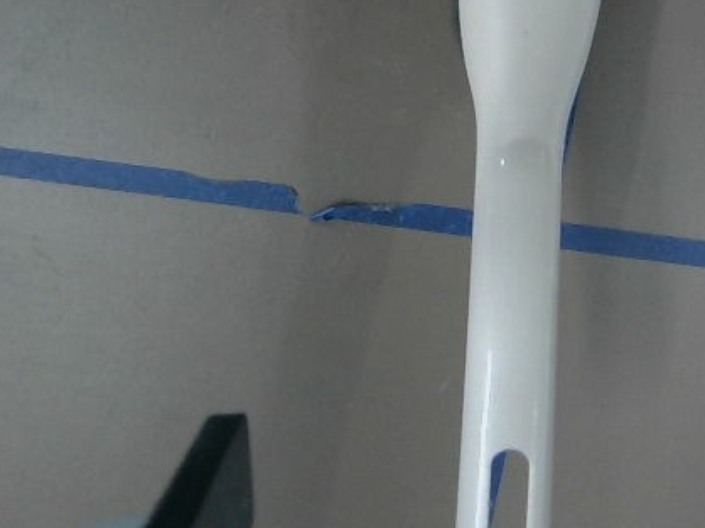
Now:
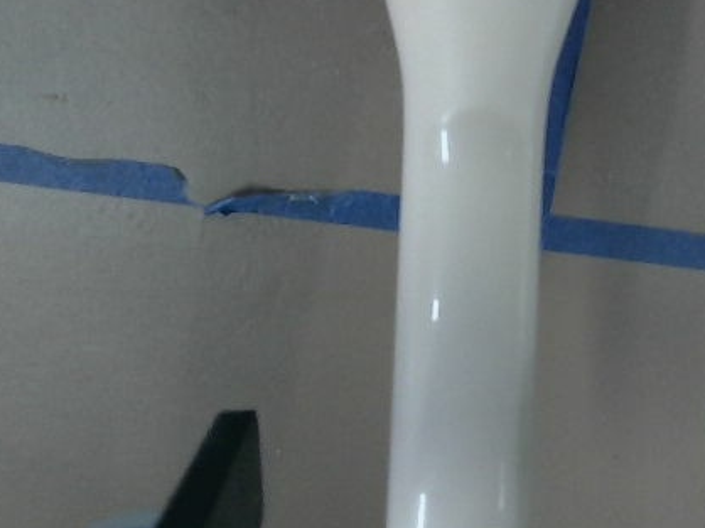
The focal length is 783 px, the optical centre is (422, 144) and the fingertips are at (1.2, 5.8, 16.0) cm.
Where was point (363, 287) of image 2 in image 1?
[420, 276]
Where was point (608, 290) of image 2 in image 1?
[595, 277]
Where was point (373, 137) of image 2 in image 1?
[433, 166]
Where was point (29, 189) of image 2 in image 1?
[184, 202]
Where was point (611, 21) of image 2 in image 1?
[596, 84]
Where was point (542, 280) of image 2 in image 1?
[560, 274]
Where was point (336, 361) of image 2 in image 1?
[397, 335]
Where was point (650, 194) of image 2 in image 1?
[623, 206]
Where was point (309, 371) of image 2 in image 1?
[377, 343]
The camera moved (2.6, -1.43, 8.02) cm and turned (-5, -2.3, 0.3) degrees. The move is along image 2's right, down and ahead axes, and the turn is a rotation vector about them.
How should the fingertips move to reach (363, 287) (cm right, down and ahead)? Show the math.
Match in image 1: (420, 276)
Lens distortion: small
Without the rotation = (420, 276) rotated by (5, 2.3, -0.3) degrees = (452, 207)
Disparity in x = 452 - 363 = 89 px
Pixels from centre = 452 - 422 = 30 px
Depth = (focal length × move right - pixels from centre × move ahead) / disparity = (783 × 2.6 - 30 × 8.02) / 89 = (2035.8 - 240.6) / 89 = 1795.2 / 89 = 20.2 cm
Right of the camera = (x - centre x) × depth / focal length = (363 - 422) × 20.2 / 783 = -1.5 cm
Down from the camera = (y - centre y) × depth / focal length = (287 - 144) × 20.2 / 783 = 3.7 cm
Offset = (right, down, depth) - fingertips = (-1.5, 3.7, 20.2) - (1.2, 5.8, 16.0) = (-2.7, -2.1, 4.2) cm
Between the fingers? no
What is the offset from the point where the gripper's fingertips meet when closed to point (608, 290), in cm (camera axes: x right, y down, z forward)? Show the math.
Match in image 1: (595, 277)
Lens distortion: small
Without the rotation = (595, 277) rotated by (5, 2.3, -0.3) degrees = (627, 208)
Disparity in y = 208 - 290 = -82 px
Pixels from centre = 208 - 144 = 64 px
Depth = (focal length × move down - pixels from centre × move ahead) / disparity = (783 × (-1.43) - 64 × 8.02) / (-82) = (-1119.69 - 513.28) / (-82) = -1632.97 / (-82) = 19.9 cm
Right of the camera = (x - centre x) × depth / focal length = (608 - 422) × 19.9 / 783 = 4.7 cm
Down from the camera = (y - centre y) × depth / focal length = (290 - 144) × 19.9 / 783 = 3.7 cm
Offset = (right, down, depth) - fingertips = (4.7, 3.7, 19.9) - (1.2, 5.8, 16.0) = (3.5, -2.1, 3.9) cm
Between the fingers? no
